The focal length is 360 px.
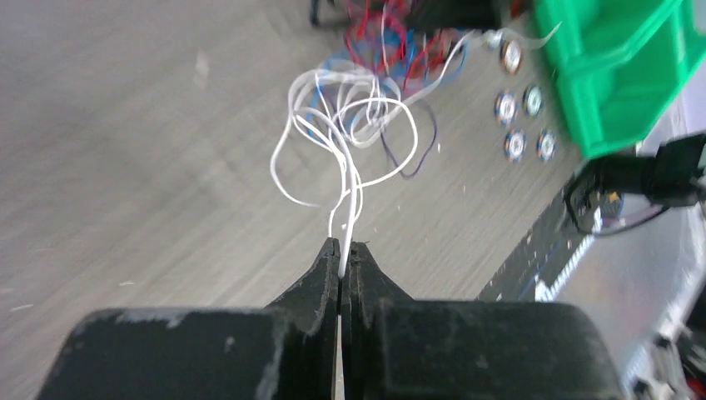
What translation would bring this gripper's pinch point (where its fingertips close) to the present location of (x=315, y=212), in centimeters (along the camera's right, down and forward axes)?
(-3.0, -0.8, 17.2)

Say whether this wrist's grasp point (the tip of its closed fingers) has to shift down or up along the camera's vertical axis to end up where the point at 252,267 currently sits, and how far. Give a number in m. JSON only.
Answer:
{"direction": "down", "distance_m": 0.036}

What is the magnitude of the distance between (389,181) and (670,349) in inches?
31.37

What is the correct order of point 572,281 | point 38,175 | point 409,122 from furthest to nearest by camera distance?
point 572,281 → point 409,122 → point 38,175

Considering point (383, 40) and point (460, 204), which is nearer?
point (383, 40)

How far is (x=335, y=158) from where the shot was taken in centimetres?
32.6

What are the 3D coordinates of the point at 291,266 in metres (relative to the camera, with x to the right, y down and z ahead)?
(-0.054, 0.057, 0.316)

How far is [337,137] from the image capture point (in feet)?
1.06

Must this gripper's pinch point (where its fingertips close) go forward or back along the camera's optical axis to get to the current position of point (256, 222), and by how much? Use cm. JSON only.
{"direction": "forward", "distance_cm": 14.6}

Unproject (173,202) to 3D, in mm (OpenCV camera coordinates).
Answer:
(-131, 1, 262)

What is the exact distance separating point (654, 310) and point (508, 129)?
611 millimetres

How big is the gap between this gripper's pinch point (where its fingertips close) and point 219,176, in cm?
16.6

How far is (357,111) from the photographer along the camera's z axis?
332 millimetres

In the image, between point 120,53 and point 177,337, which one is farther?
point 120,53

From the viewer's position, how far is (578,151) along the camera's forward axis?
530 mm

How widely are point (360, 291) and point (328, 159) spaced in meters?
0.24

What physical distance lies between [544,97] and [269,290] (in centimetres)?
42.3

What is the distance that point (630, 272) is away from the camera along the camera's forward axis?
2.171ft

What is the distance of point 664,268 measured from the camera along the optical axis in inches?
29.18

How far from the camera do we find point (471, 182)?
0.42 m

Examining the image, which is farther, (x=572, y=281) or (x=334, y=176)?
(x=572, y=281)

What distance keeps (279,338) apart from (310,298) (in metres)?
0.05

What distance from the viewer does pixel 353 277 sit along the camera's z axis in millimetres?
98

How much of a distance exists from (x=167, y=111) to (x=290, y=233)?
0.13 meters

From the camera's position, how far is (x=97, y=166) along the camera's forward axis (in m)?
0.24

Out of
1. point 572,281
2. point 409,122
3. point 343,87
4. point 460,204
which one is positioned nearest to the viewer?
point 343,87

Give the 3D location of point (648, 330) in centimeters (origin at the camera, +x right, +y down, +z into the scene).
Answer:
(60.6, 26.6, 73.2)
